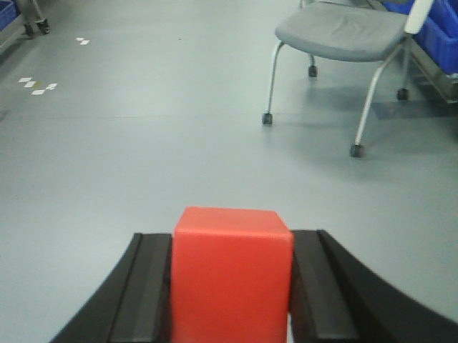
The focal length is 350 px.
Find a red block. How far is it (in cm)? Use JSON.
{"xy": [232, 254], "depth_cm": 10.2}
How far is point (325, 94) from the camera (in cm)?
176.0
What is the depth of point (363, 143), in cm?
148.6
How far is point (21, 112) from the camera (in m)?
1.911
